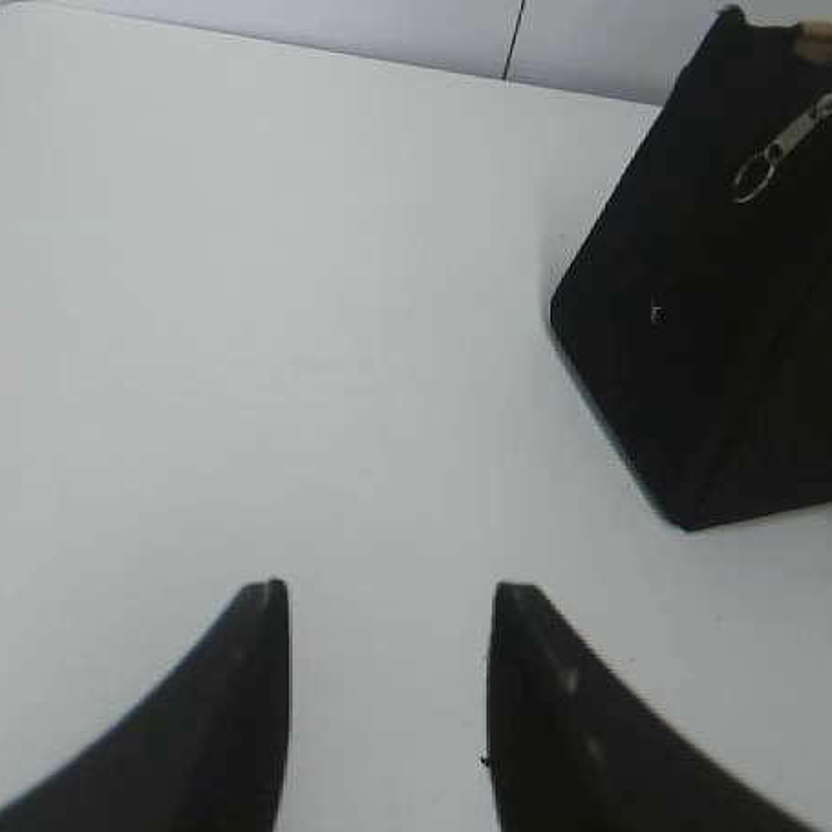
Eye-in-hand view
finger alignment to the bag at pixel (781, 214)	138 millimeters to the right; 27 millimeters up
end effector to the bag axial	222 millimeters
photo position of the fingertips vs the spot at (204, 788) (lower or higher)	higher
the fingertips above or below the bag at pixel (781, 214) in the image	below
